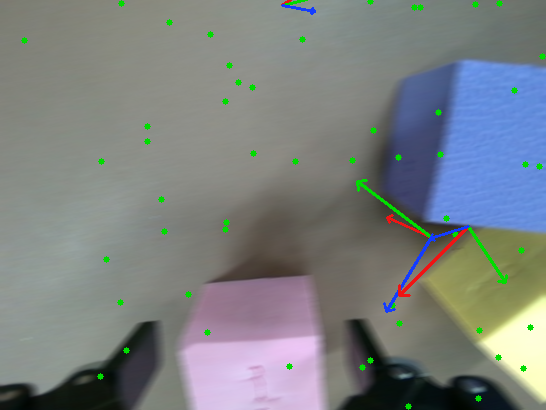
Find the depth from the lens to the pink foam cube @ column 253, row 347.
14.1 cm
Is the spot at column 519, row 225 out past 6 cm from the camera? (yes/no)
yes
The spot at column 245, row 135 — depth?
18.1 cm
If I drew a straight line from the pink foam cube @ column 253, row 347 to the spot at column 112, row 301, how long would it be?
11.3 cm
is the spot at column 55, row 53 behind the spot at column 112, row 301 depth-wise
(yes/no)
no
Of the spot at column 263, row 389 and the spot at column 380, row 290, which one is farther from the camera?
the spot at column 380, row 290
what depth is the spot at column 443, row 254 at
19.6 cm
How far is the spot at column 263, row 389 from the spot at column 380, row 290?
9.4 cm
